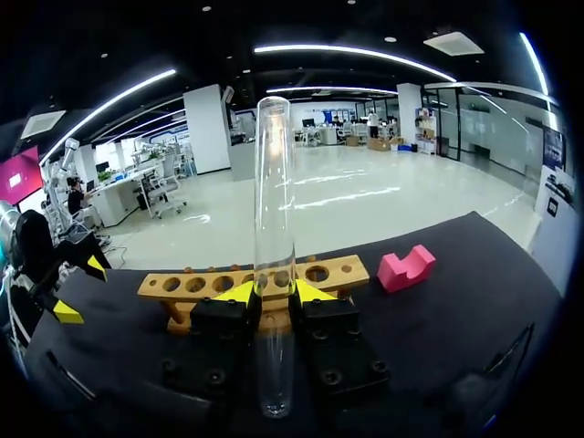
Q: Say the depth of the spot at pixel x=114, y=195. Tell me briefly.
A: Looks like 2.59 m.
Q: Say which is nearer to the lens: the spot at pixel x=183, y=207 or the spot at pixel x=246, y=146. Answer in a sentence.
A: The spot at pixel x=183, y=207 is closer.
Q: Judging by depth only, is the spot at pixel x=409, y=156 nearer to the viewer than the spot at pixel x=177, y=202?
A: nope
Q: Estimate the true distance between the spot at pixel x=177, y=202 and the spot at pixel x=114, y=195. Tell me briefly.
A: Approximately 1.37 m.
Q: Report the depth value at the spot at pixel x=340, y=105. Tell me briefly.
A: Roughly 5.36 m from the viewpoint.
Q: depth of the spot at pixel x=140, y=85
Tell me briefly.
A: About 2.43 m.
